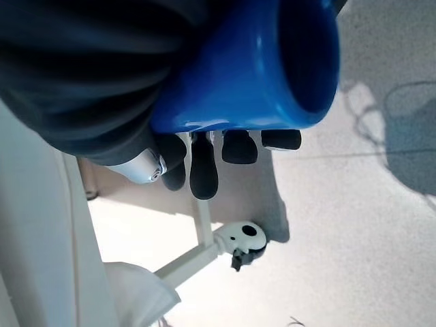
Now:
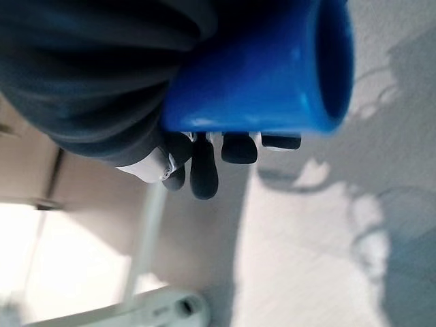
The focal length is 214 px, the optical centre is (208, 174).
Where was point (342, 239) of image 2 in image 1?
[364, 143]
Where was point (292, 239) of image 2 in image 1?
[320, 157]
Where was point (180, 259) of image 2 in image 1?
[229, 203]
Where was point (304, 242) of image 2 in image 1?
[331, 156]
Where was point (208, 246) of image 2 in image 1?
[250, 186]
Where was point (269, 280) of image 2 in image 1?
[309, 194]
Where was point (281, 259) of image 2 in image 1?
[315, 176]
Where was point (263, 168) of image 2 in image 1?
hidden
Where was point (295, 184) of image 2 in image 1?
hidden
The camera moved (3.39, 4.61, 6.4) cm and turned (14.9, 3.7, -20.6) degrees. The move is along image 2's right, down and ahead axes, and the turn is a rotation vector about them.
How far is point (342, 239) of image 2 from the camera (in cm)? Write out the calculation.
In image 1: (364, 143)
Lens distortion: small
Without the rotation = (364, 143) rotated by (-14.9, -3.7, 20.6) degrees = (339, 252)
Shift in y = 252 - 239 = 13 px
Pixels from centre = 252 - 174 = 78 px
Depth = (focal length * move down - pixels from centre * move ahead) / shift = (214 * 4.61 - 78 * 6.4) / 13 = (986.54 - 499.2) / 13 = 487.34 / 13 = 37.5 cm
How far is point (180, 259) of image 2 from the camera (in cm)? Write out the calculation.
In image 1: (229, 203)
Lens distortion: small
Without the rotation = (229, 203) rotated by (-14.9, -3.7, 20.6) degrees = (194, 265)
Shift in x = 194 - 180 = 14 px
Pixels from centre = 194 - 208 = -14 px
Depth = (focal length * move right - pixels from centre * move ahead) / shift = (214 * 3.39 - (-14) * 6.4) / 14 = (725.46 - (-89.6)) / 14 = 815.06 / 14 = 58.2 cm
